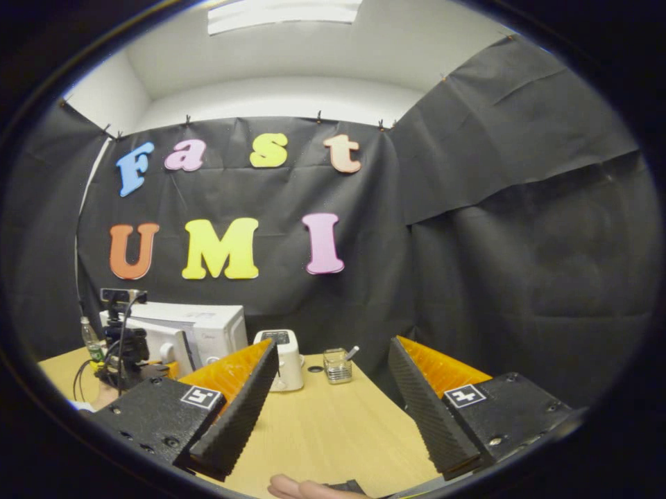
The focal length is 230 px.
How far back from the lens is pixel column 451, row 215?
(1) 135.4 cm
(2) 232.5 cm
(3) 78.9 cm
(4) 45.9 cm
3
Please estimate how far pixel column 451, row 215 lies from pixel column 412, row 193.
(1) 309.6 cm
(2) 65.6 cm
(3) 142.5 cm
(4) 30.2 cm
4
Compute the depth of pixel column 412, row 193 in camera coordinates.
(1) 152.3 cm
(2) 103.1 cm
2
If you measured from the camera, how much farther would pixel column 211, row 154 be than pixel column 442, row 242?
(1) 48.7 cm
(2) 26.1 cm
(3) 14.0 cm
3
